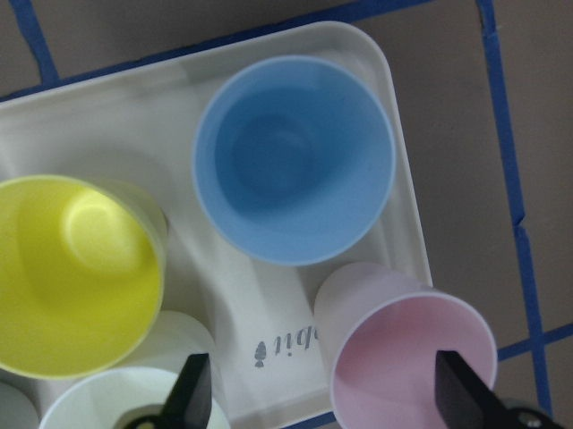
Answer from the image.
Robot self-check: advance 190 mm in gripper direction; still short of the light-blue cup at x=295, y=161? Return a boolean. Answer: False
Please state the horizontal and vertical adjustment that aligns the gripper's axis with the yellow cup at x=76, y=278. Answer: Left 121 mm, up 20 mm
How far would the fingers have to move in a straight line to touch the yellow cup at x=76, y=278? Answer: 133 mm
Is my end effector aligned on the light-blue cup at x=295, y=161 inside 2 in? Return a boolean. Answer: False
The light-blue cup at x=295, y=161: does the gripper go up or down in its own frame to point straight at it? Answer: Up
